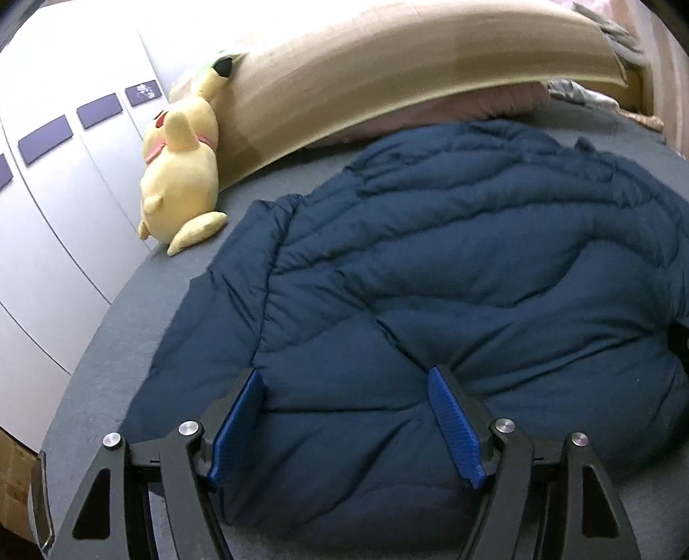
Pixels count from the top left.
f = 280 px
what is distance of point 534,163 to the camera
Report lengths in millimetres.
183mm.
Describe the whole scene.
A dark blue quilted garment is spread over a grey surface in front of a black gripper with blue pads. Behind it, a yellow plush toy sits next to a long beige curved panel or mat, with some pink fabric beneath. White panels with purple labels stand on the left.
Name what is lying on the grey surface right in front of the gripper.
a dark blue quilted garment
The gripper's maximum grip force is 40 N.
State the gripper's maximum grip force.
The gripper's maximum grip force is 40 N.
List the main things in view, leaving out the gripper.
navy quilted garment, yellow plush toy, beige curved panel or mat, white panels
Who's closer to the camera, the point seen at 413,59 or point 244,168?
The point seen at 413,59.
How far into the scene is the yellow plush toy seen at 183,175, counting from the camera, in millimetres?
389mm.
